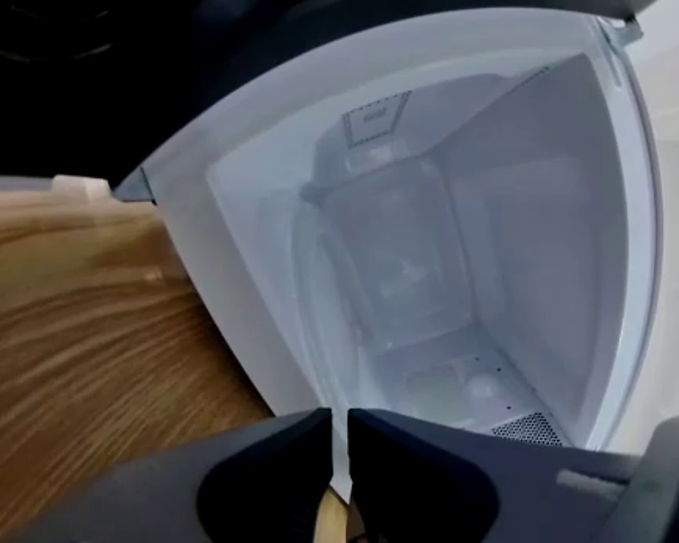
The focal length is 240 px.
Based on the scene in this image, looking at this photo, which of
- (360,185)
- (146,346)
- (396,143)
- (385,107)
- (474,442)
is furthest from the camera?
(360,185)

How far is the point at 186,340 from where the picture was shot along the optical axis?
96 mm

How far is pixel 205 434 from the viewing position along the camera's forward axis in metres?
0.08

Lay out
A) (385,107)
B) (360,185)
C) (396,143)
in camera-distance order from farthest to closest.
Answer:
(360,185) → (396,143) → (385,107)

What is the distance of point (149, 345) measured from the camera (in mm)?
77

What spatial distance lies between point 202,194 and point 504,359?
0.35 metres

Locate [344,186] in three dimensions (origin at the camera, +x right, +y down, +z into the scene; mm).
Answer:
(8, -119, 324)

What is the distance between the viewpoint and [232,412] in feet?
0.34

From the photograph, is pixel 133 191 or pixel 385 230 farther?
pixel 385 230

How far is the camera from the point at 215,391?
99 mm

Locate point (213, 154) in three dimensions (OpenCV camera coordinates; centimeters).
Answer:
(-4.6, -4.4, 7.7)

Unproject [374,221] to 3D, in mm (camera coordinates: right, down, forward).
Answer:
(50, -73, 336)

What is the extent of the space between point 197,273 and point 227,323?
0.082ft

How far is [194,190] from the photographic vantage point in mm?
81

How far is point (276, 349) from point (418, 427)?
0.221ft

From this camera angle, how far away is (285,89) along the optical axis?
0.225ft

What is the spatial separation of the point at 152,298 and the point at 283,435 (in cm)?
8.0

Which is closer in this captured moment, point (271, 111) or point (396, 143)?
point (271, 111)

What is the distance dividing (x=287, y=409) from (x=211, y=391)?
0.04 meters

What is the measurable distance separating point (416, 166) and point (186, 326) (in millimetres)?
323

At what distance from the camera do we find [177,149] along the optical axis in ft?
0.25

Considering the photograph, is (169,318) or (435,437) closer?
(435,437)

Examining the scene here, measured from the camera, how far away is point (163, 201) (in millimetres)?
82
